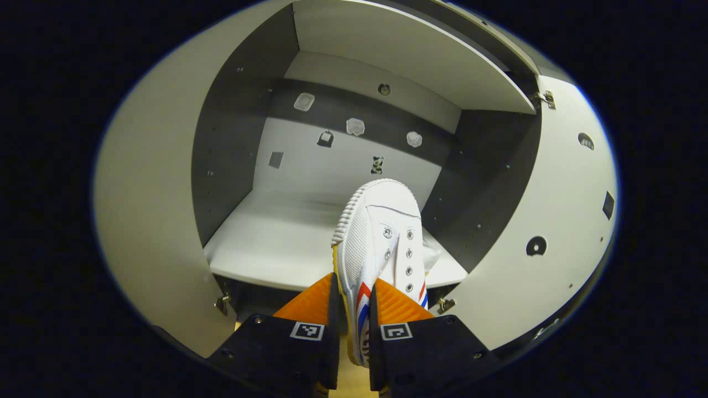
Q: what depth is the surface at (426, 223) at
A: In this image, the depth of the surface at (426, 223) is roughly 0.479 metres.
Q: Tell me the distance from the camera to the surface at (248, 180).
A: The distance between the camera and the surface at (248, 180) comes out to 0.341 metres.
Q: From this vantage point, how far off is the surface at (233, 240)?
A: The image puts the surface at (233, 240) at a depth of 0.214 metres.
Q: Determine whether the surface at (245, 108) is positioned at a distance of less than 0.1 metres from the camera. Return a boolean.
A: False
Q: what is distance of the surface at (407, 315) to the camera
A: The distance between the lens and the surface at (407, 315) is 0.079 metres.
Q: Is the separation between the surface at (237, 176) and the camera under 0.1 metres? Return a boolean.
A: False
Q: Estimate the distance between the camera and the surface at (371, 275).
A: The surface at (371, 275) has a depth from the camera of 0.126 metres.
